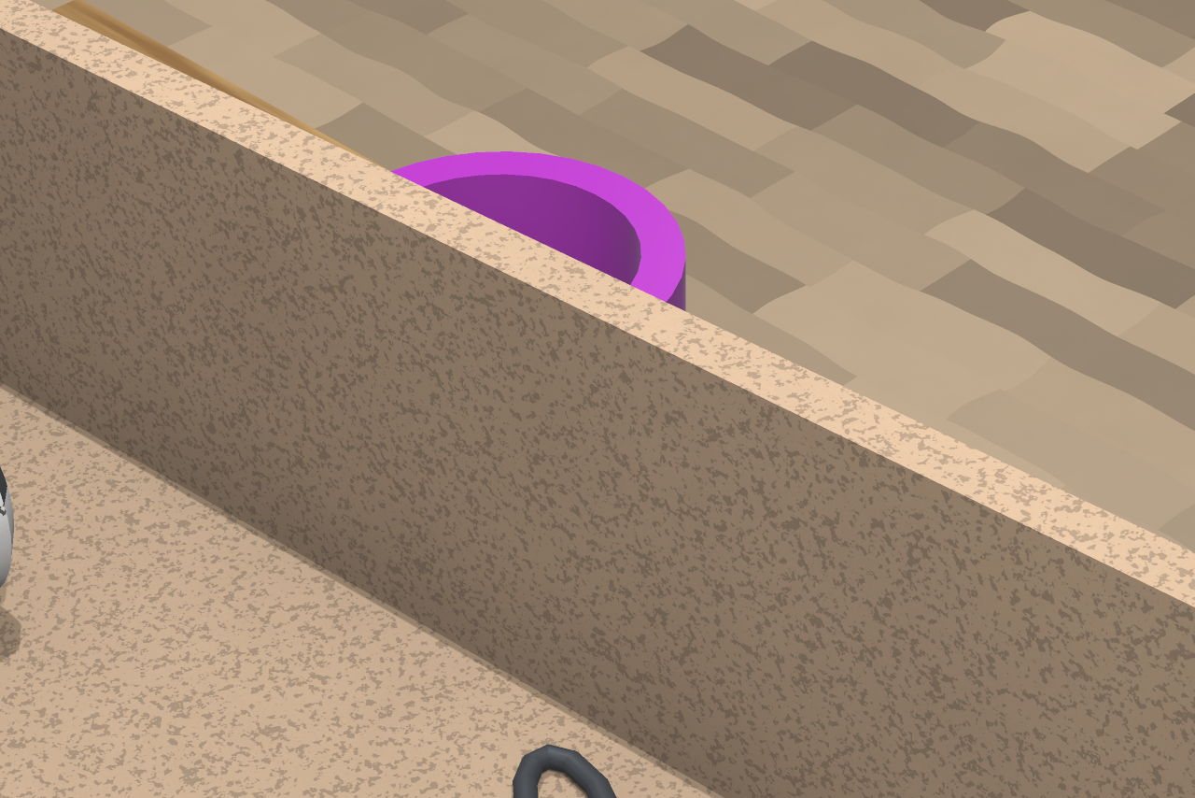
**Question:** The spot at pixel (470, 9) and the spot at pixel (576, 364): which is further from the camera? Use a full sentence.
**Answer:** Looking at the spot at pixel (470, 9) and the spot at pixel (576, 364), the one further back is the spot at pixel (470, 9).

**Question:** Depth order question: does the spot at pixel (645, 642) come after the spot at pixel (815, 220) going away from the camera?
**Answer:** no

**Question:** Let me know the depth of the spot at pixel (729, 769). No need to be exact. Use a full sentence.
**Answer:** From where the picture was taken, the spot at pixel (729, 769) is about 72 centimetres away.

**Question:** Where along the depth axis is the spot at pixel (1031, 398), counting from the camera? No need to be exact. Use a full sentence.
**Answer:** The estimated depth of the spot at pixel (1031, 398) from the camera is 186 centimetres.

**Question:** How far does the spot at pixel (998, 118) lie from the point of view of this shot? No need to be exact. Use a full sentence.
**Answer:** The spot at pixel (998, 118) has a depth from the camera of 210 centimetres.

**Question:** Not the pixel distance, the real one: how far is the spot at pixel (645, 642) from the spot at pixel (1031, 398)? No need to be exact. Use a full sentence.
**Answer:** Going straight from the spot at pixel (645, 642) to the spot at pixel (1031, 398) covers 117 centimetres.

